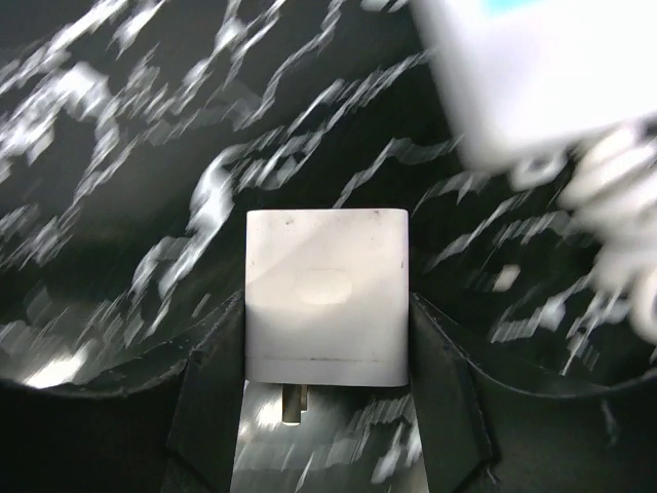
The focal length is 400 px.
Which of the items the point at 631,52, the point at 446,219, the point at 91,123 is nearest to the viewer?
the point at 631,52

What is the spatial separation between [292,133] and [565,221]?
111mm

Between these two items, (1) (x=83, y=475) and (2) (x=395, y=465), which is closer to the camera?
(1) (x=83, y=475)

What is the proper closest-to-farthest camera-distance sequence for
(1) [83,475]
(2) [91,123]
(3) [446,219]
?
(1) [83,475], (3) [446,219], (2) [91,123]

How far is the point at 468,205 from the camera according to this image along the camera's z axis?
15.4 centimetres

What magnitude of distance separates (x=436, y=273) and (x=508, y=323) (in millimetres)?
33

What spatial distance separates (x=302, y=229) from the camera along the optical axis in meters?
0.13

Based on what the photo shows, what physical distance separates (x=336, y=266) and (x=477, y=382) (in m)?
0.06

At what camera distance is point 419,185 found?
157mm

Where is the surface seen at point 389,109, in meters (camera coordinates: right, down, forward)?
(0.023, -0.056, 0.159)

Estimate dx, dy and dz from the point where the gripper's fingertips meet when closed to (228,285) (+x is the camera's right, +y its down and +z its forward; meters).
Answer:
(-0.042, -0.005, 0.019)

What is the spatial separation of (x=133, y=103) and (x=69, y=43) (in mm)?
43

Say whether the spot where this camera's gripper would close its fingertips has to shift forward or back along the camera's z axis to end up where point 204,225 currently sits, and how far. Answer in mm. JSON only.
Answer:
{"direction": "forward", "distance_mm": 21}

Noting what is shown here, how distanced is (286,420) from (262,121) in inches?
4.54

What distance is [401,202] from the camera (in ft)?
0.52

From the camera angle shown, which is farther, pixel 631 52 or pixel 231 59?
pixel 231 59

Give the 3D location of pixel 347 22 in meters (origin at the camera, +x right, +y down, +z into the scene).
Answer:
(0.006, -0.092, 0.161)

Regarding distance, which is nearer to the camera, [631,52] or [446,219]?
[631,52]

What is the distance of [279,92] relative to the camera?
0.542 feet

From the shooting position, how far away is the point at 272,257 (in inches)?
5.08

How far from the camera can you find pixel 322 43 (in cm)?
16.3

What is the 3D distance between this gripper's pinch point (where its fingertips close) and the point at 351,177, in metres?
0.05

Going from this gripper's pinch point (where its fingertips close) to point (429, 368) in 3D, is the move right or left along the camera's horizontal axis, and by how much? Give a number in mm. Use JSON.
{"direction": "right", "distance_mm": 28}

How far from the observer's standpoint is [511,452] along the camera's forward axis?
60 millimetres

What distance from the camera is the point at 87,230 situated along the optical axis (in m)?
0.18

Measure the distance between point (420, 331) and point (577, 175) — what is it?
3.05 inches

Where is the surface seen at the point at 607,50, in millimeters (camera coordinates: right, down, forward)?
(83, -61, 120)
